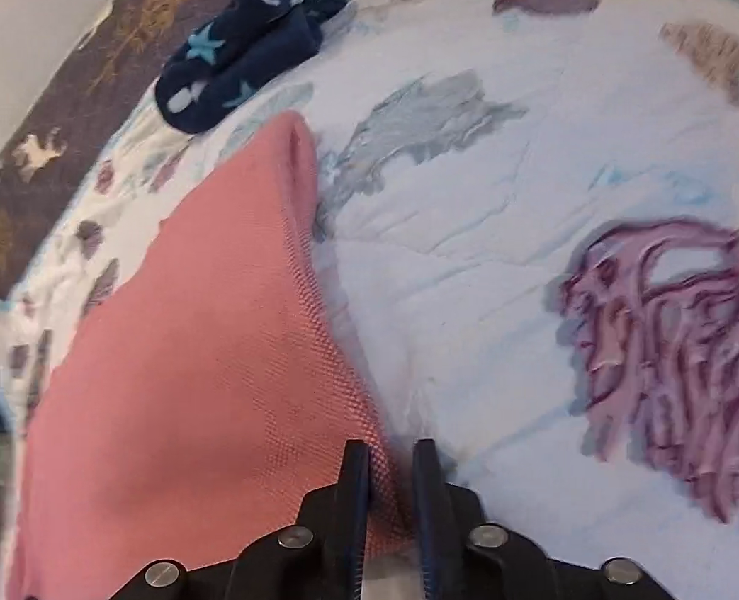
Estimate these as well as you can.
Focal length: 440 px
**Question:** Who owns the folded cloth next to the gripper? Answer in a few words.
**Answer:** Can't tell from the photo

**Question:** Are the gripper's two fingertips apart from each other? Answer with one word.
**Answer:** Yes

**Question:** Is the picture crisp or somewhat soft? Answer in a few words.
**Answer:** Somewhat soft

**Question:** how far away is the crumpled navy star-print garment at (241,49) from the camera in this shot
(Unit: cm) No need to be exact. Return JSON.
**Answer:** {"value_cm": 40}

**Question:** In this image, which is closer: the point at (105,20) or the spot at (280,423)? Return JSON.
**Answer:** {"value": "spot at (280,423)"}

**Question:** camera distance: the spot at (495,310) less than the spot at (639,41)? Return JSON.
**Answer:** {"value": true}

**Question:** The point at (531,183) vs the spot at (212,166), which is nearer the lens? Return JSON.
**Answer:** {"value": "point at (531,183)"}

